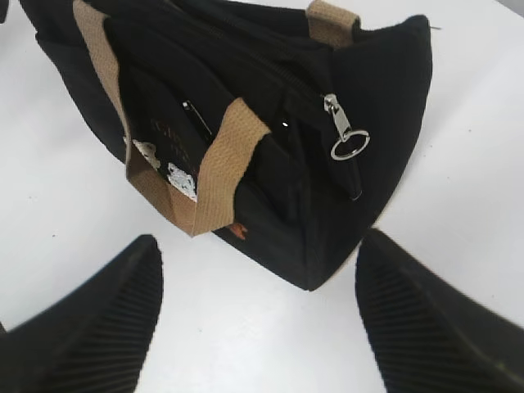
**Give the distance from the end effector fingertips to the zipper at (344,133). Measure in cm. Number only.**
12.9

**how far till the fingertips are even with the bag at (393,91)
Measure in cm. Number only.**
12.1

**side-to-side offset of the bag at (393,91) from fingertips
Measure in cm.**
7.6 right

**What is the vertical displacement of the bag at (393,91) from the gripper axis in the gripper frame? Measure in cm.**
2.7 up

